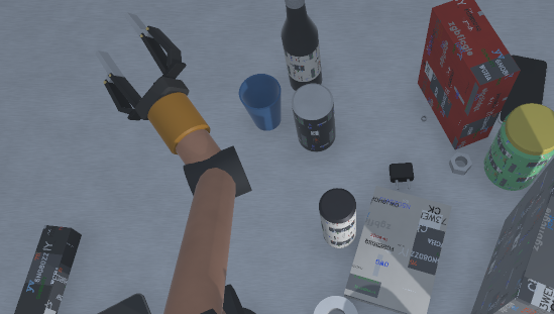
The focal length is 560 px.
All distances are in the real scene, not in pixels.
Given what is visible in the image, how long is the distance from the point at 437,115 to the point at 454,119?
0.073 meters

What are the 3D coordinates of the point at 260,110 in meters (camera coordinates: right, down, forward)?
(-0.025, -0.075, 0.903)

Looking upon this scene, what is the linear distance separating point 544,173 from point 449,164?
247 millimetres

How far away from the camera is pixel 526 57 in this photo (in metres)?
0.980

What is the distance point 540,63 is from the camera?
38.15 inches

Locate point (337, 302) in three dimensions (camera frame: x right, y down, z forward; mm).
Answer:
(91, 218, 828)

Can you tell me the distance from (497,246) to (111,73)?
65.1 centimetres

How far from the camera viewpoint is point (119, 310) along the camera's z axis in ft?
2.880

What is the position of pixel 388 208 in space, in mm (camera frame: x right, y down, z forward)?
(178, 83, 879)

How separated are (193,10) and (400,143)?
1.618ft

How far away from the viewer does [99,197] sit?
97.3 centimetres

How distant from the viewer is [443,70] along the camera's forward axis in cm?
84.9

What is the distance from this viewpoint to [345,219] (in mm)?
763

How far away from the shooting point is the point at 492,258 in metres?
0.818

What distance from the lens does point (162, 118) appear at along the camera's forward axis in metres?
0.812

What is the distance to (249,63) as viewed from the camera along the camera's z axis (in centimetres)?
105.3
